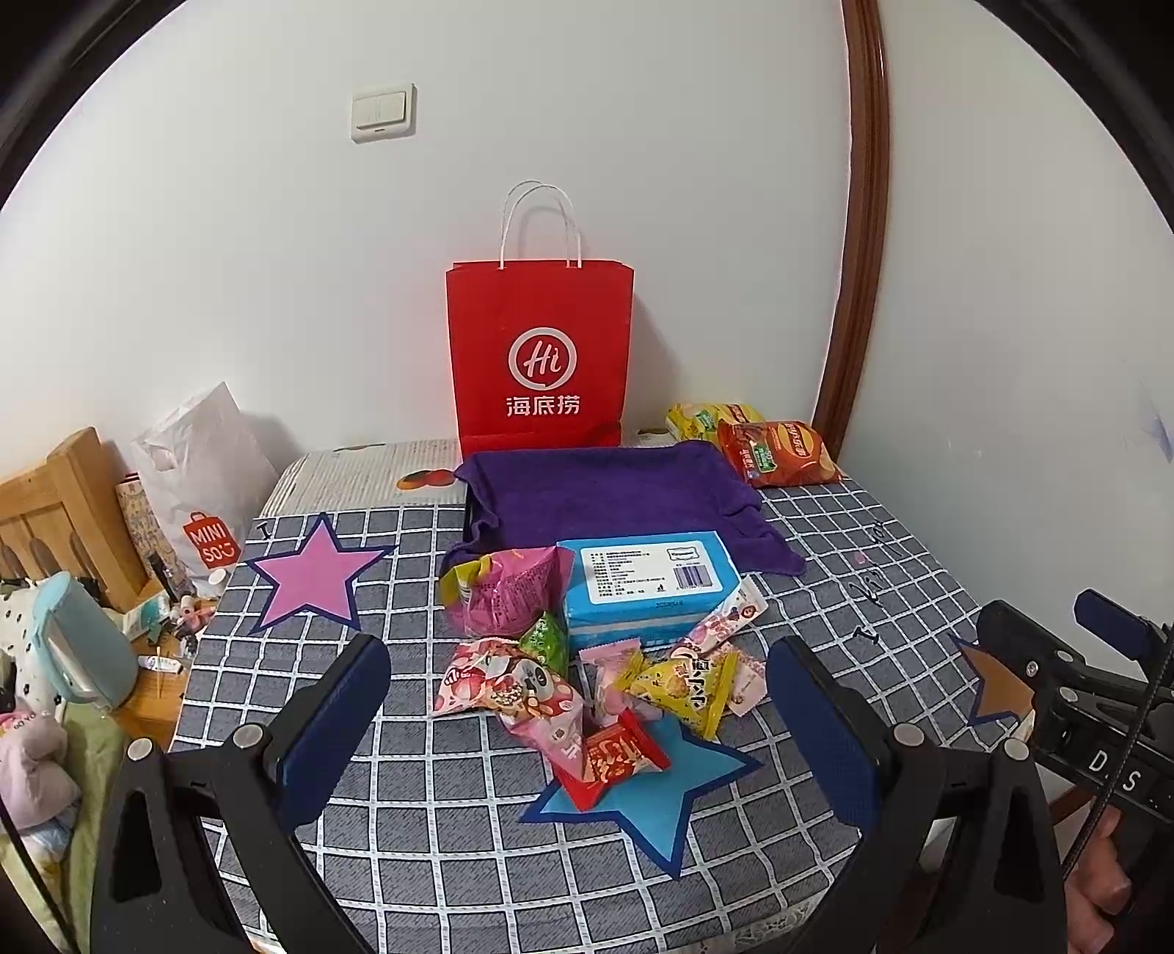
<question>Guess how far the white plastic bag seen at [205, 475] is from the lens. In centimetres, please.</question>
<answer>46.5 centimetres from the camera.</answer>
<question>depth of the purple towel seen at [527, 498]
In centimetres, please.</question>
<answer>Around 55.1 centimetres.</answer>
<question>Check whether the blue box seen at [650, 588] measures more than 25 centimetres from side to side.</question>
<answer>No</answer>
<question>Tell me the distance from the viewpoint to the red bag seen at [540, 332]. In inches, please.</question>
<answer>About 20.3 inches.</answer>
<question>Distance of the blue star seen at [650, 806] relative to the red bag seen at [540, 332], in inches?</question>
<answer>It comes to 19.7 inches.</answer>
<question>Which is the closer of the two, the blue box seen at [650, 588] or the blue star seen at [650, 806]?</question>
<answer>Should be the blue star.</answer>
